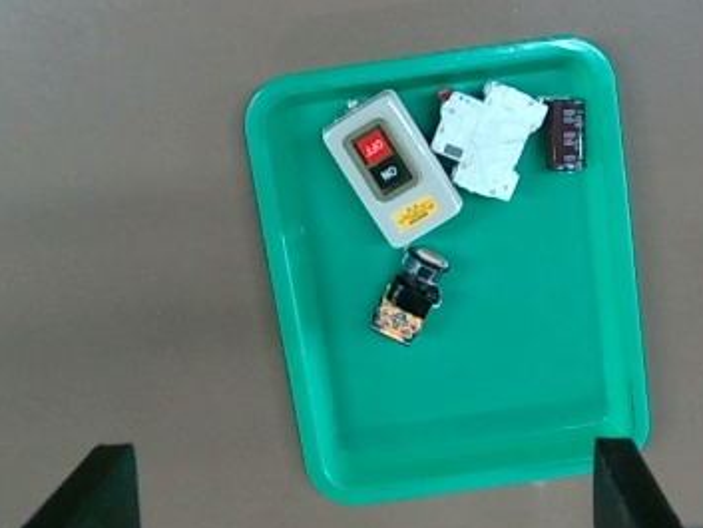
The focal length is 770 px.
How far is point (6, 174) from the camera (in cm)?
57.8
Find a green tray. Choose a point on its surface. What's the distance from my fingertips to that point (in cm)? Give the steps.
Where the fingertips would meet: at (370, 456), depth: about 16.4 cm
Green tray: at (524, 369), depth: about 60.4 cm
Forward = object depth - fingertip depth = 60.4 - 16.4 = 44.0 cm
Right of the fingertips: about 9.3 cm
Down from the fingertips: about 9.9 cm
Straight-line distance = sqrt(forward^2 + right^2 + down^2) = sqrt(44.0^2 + 9.3^2 + 9.9^2) = 46.0 cm
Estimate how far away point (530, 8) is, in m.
0.56
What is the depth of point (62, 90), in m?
0.57
